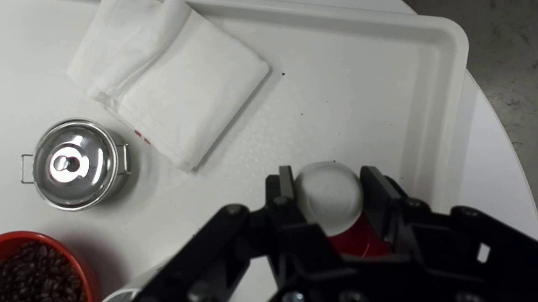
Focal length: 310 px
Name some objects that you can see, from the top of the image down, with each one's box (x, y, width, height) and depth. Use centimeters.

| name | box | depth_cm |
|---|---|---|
| white folded napkin | [67, 0, 202, 170] | 33.1 |
| white plastic tray | [0, 0, 467, 294] | 32.6 |
| small metal pot | [21, 119, 110, 92] | 31.9 |
| white cup | [295, 161, 68, 76] | 15.6 |

